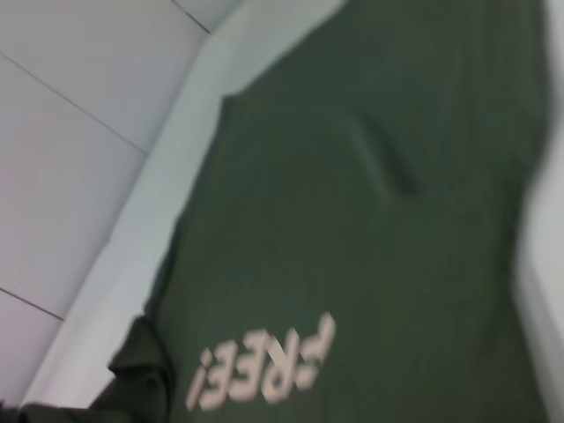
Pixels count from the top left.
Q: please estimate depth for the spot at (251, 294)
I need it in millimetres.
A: 499
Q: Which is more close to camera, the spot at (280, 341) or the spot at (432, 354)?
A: spot at (432, 354)
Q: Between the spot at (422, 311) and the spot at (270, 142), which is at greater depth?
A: spot at (270, 142)
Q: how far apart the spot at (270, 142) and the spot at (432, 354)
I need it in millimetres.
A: 407
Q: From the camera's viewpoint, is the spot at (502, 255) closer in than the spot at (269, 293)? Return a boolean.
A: true
